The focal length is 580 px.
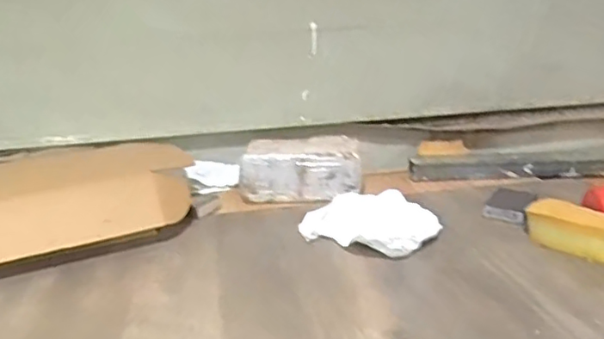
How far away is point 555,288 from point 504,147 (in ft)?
1.997

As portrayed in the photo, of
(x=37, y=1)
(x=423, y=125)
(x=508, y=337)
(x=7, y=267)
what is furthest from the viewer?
(x=423, y=125)

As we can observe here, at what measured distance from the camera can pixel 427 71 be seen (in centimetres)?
157.2

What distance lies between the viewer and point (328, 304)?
776 mm

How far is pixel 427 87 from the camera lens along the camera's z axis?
1.632 metres

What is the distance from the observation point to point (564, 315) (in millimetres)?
730

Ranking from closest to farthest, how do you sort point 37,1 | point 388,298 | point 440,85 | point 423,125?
point 388,298, point 37,1, point 423,125, point 440,85

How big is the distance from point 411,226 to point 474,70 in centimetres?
79.7

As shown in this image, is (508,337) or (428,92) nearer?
(508,337)

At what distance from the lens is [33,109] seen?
125.9cm

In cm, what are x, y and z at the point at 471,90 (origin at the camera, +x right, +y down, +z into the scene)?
(47.8, -22.3, 164.4)

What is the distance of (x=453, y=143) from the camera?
133.1cm

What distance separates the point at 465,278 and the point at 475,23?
31.22 inches

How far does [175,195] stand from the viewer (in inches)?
40.45

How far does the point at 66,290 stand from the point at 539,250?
0.711 meters

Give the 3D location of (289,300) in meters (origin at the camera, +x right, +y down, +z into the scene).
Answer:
(-0.017, 0.179, 0.793)

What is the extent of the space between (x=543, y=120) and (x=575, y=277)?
61.6 cm

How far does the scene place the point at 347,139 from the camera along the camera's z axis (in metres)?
1.157

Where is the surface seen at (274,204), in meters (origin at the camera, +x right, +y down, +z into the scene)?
(-0.053, 0.068, 1.131)

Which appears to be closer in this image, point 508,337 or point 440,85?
point 508,337

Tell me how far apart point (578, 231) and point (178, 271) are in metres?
0.611

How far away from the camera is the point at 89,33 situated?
1.238 m

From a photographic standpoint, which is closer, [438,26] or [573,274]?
[573,274]
